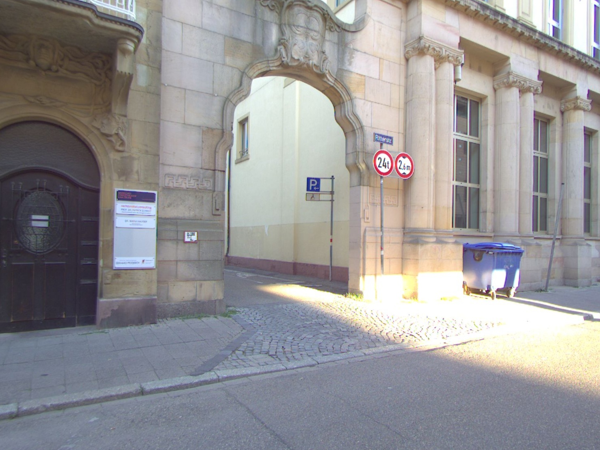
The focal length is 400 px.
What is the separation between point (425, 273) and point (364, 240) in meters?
1.70

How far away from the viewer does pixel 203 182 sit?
7.25 meters

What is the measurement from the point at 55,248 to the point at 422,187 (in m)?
7.69

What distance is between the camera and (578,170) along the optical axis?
15.6m

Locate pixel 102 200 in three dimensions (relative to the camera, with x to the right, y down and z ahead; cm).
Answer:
(-304, -36, 601)

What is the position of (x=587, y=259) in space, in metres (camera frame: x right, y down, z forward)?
(10.26, 1.20, 14.76)

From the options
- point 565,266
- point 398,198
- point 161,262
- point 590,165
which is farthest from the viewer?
point 590,165

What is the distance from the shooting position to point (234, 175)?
60.4 feet

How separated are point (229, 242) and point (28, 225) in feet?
42.7

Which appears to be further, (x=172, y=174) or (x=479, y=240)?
(x=479, y=240)

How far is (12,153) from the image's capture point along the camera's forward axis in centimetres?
1008

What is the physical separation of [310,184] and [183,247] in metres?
5.76

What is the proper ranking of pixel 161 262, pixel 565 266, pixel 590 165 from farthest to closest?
1. pixel 590 165
2. pixel 565 266
3. pixel 161 262

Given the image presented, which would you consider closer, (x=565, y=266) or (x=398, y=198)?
(x=398, y=198)

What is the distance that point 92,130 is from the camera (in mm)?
5902

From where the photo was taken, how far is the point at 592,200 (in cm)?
1554

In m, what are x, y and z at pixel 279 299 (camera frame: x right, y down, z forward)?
(-0.43, 1.52, 8.42)

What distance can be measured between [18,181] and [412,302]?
7.61 meters

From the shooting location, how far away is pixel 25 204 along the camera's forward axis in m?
5.69

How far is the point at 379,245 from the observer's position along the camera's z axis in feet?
29.8

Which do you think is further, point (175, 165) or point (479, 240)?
point (479, 240)

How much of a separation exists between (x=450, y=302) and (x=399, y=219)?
7.21 feet

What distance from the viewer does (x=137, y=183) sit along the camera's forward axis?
6238 mm
